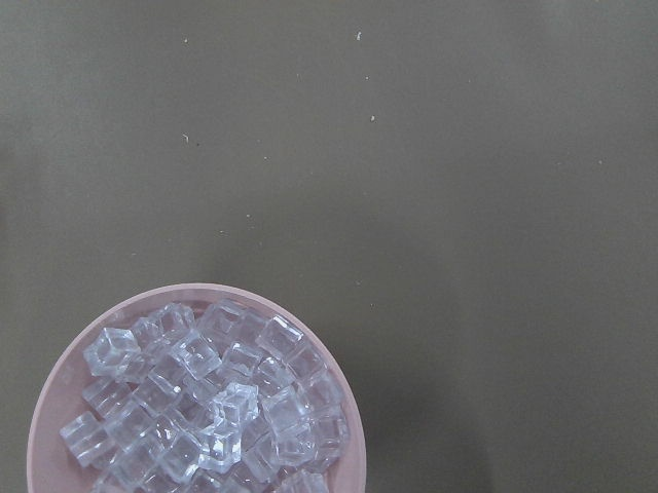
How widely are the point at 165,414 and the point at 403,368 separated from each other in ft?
0.561

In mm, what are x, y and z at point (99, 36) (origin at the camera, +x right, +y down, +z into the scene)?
(-200, -186, 415)

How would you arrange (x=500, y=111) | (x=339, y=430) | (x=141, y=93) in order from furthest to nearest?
(x=141, y=93) > (x=500, y=111) > (x=339, y=430)

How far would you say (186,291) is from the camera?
28.5 centimetres

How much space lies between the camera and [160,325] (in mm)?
305

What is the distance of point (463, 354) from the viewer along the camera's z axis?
0.357 metres

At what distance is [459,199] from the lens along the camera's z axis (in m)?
0.370

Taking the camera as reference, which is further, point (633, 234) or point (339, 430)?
point (633, 234)

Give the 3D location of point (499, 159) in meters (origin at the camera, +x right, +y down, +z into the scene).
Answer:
(0.131, -0.070, 0.371)

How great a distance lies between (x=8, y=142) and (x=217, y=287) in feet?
0.899

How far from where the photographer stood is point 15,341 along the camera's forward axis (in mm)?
390

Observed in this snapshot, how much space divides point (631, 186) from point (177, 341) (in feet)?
1.136

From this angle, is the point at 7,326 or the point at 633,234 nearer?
the point at 633,234

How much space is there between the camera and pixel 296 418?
0.302 m

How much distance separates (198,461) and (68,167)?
0.265 m

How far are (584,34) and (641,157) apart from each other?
107 millimetres

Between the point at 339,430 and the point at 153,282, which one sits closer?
the point at 339,430

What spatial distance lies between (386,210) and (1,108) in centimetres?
34.6

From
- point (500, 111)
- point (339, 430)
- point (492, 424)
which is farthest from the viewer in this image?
point (500, 111)

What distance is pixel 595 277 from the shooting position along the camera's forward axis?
0.354 meters

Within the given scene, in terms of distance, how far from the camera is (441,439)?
1.152ft

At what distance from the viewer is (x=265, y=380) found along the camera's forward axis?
307 millimetres

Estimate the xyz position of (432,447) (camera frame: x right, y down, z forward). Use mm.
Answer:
(75, 146, 351)
